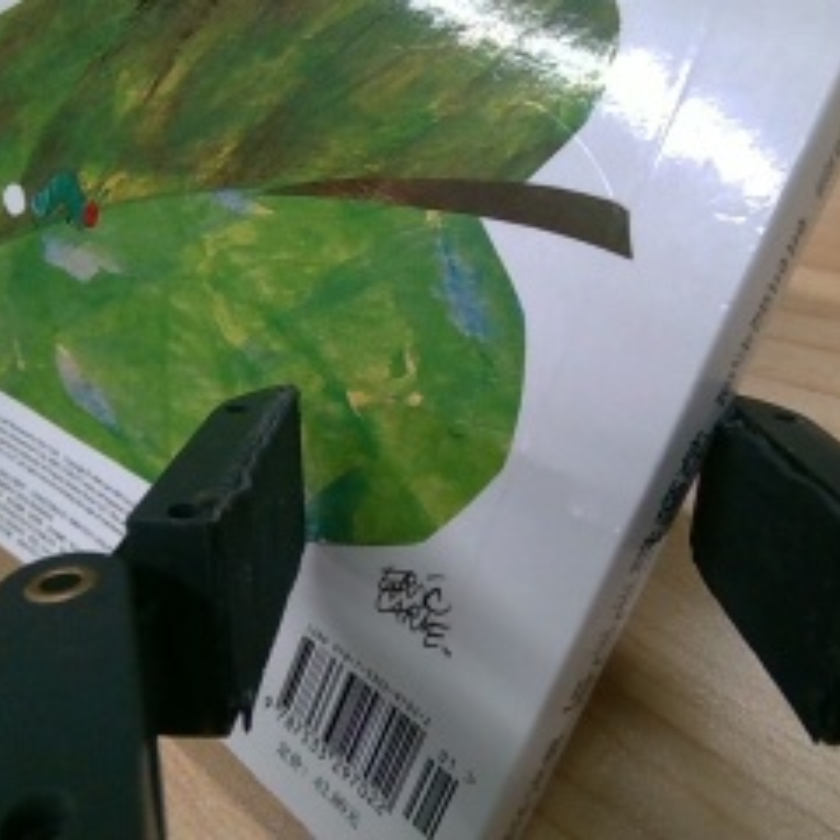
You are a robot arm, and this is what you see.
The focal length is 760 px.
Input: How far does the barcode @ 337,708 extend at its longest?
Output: 0.8 inches
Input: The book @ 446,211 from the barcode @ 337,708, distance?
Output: 2.4 inches
